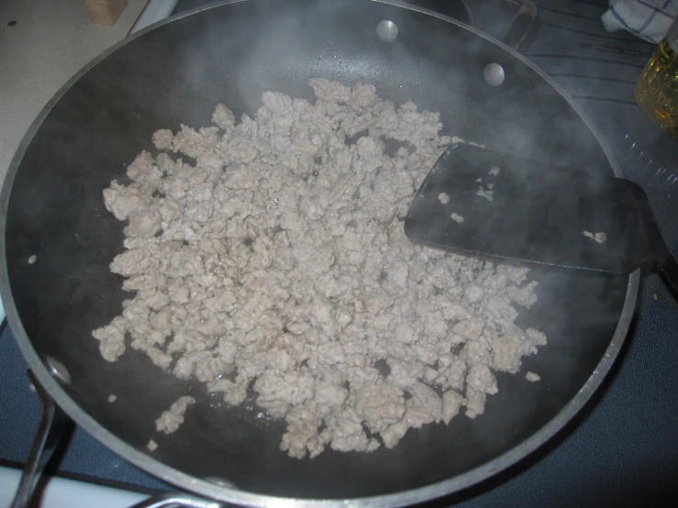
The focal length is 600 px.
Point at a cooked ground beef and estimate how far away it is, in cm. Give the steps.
Pixel: (309, 273)
Edges: (129, 174), (518, 369)
Size in pixels = √((518 − 129)² + (369 − 174)²) = 435 px
Actual size ≈ 21.0 cm
Distance = focal length × actual size ÷ size in pixels = 600 × 21.0 ÷ 435 = 29.0 cm
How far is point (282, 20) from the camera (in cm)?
33.3
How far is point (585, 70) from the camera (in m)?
0.38
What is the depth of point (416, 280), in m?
0.29
